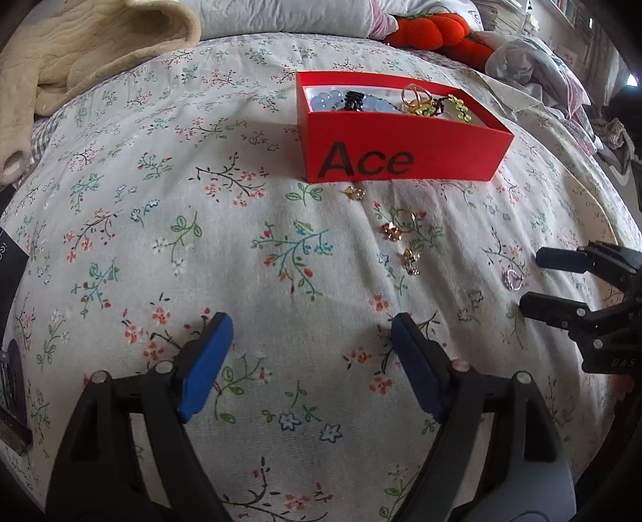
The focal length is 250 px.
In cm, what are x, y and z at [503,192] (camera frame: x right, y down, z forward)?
(18.9, -5.9, 18.2)

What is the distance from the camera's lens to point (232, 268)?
131mm

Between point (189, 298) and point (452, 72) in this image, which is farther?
point (452, 72)

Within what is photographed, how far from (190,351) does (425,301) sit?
0.121 m

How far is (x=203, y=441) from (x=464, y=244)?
7.33 inches

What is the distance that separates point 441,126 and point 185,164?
19.3cm

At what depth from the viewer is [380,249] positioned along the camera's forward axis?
0.148m

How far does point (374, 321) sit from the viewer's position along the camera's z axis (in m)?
0.120

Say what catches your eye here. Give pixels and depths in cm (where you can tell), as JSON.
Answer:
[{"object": "red box", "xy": [401, 160], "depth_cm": 16.3}, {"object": "beige fleece blanket", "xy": [92, 48]}, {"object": "blue bead bracelet", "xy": [327, 98]}, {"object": "gold ring", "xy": [415, 96]}]

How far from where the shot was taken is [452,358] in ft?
0.355

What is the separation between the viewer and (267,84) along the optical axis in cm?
31.0

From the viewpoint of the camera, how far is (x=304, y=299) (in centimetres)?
12.4

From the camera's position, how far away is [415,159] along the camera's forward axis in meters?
0.162

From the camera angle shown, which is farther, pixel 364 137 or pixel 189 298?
pixel 364 137

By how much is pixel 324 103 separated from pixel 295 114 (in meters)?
0.074

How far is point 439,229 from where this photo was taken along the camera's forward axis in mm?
150

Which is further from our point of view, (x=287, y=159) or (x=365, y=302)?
(x=287, y=159)

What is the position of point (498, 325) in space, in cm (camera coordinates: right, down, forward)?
(11.0, 4.2, 10.9)
